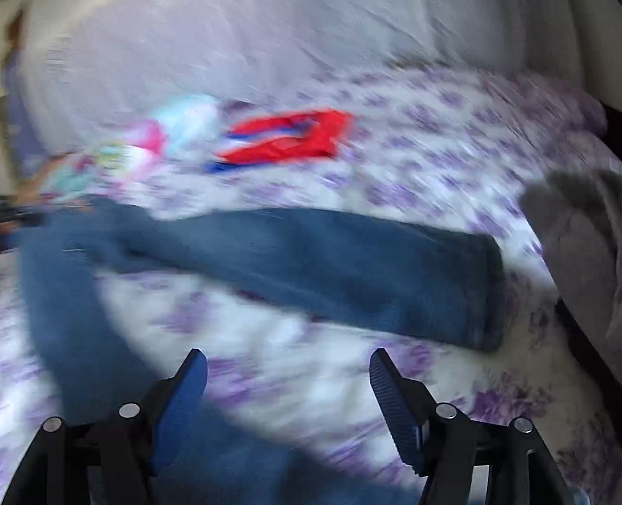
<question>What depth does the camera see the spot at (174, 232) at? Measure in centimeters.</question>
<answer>23.4 centimetres</answer>
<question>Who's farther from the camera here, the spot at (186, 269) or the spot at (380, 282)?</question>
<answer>the spot at (186, 269)</answer>
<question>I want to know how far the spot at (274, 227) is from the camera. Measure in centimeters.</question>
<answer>22.9 centimetres</answer>
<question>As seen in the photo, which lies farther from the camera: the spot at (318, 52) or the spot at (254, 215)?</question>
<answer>the spot at (318, 52)</answer>
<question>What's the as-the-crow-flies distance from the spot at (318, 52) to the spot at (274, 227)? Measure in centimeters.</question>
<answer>57.4 centimetres</answer>
